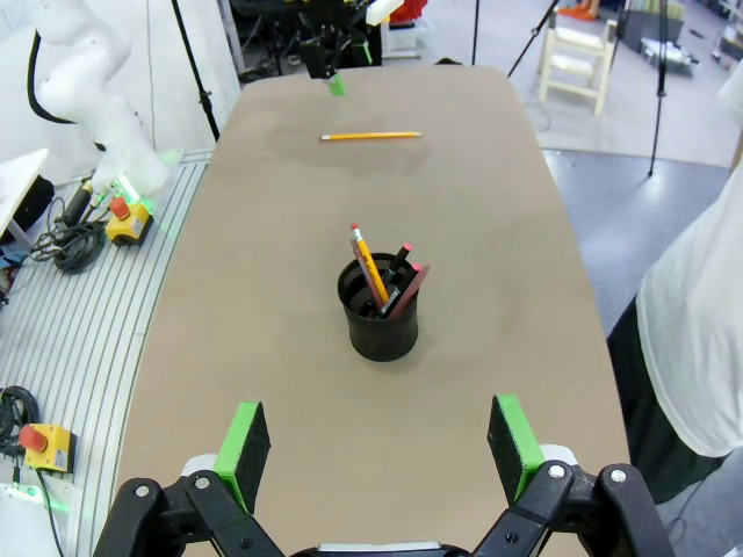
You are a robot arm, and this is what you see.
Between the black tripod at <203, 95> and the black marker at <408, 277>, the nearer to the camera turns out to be the black marker.
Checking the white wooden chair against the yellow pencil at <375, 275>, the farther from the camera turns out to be the white wooden chair.
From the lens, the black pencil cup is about 0.44 m away.
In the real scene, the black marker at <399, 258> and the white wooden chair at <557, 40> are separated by 2.50 m, point to point.
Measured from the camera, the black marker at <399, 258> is 0.43 m away.
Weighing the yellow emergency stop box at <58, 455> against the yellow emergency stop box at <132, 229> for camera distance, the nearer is the yellow emergency stop box at <58, 455>.
